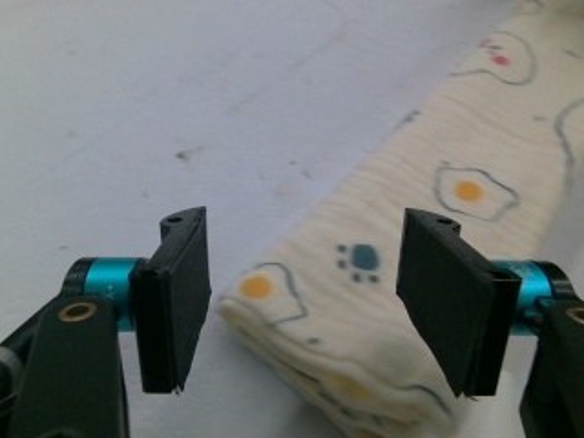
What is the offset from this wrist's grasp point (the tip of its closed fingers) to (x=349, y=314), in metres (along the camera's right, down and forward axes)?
(0.016, 0.024, 0.017)

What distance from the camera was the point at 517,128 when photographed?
0.196m

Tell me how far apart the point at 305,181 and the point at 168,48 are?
13.0 centimetres

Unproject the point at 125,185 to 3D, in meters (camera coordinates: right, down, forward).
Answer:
(-0.075, -0.015, 0.173)

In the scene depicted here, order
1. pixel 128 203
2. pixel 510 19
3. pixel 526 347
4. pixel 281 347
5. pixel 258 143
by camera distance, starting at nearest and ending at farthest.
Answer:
pixel 281 347 → pixel 526 347 → pixel 128 203 → pixel 258 143 → pixel 510 19

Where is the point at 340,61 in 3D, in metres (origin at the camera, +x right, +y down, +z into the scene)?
(0.029, -0.095, 0.239)

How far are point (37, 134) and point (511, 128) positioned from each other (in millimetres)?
231

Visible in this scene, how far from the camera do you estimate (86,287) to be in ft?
0.246

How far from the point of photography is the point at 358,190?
164 millimetres

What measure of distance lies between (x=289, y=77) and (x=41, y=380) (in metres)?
0.206

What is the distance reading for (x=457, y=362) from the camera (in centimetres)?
7.9

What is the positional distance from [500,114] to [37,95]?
0.786ft

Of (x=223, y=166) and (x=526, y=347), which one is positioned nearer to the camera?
(x=526, y=347)

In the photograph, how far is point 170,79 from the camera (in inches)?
8.59

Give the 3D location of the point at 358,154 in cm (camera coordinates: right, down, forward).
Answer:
(3.2, -3.2, 19.5)

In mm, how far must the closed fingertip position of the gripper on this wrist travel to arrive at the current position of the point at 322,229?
37

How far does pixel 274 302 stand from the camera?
128 mm

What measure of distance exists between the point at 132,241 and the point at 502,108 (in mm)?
187

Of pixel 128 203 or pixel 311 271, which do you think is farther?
pixel 128 203

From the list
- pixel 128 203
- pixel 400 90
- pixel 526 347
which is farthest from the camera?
pixel 400 90

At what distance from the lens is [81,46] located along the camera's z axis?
0.231m

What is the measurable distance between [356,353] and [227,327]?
4.7 centimetres

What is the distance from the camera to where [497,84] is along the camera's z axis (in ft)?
0.696

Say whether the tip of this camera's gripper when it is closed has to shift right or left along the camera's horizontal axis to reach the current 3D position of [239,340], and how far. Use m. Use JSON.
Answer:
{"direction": "left", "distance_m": 0.020}

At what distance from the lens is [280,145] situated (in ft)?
0.640

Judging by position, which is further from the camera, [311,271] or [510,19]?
[510,19]

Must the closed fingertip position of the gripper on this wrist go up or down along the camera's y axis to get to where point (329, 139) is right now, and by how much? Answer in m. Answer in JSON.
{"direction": "up", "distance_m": 0.047}
